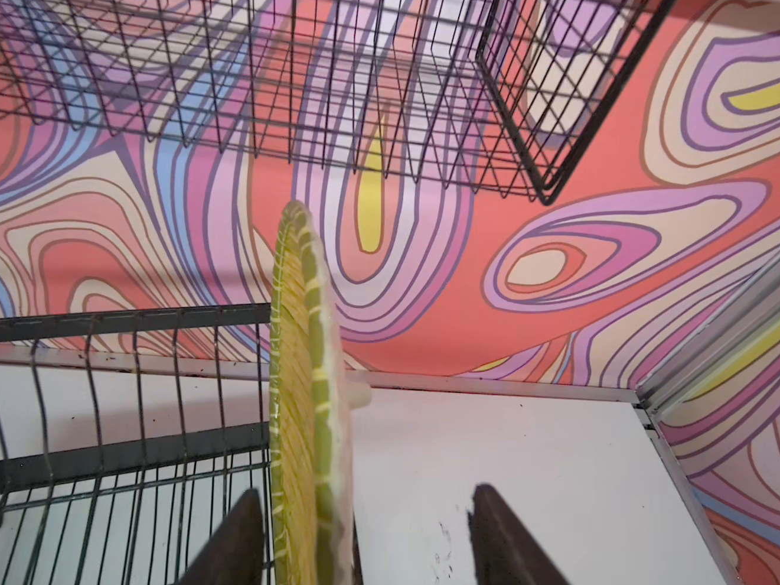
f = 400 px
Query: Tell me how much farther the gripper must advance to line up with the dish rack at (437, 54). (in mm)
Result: 284
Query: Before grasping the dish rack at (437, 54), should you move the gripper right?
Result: yes
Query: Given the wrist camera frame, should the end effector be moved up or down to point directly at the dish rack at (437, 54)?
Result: up
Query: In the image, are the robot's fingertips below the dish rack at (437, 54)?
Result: yes
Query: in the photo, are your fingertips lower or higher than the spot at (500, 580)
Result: higher
